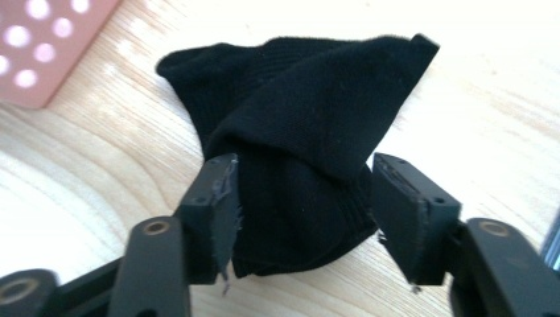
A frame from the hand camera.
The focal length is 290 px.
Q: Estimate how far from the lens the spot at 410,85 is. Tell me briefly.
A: The distance from the camera to the spot at 410,85 is 15.1 centimetres.
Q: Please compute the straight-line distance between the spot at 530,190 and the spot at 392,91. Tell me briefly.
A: The distance from the spot at 530,190 to the spot at 392,91 is 10.2 centimetres.
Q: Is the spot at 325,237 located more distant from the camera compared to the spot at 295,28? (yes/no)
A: No.
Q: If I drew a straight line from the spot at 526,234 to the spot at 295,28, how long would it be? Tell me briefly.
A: The spot at 526,234 and the spot at 295,28 sit about 17.7 centimetres from each other.
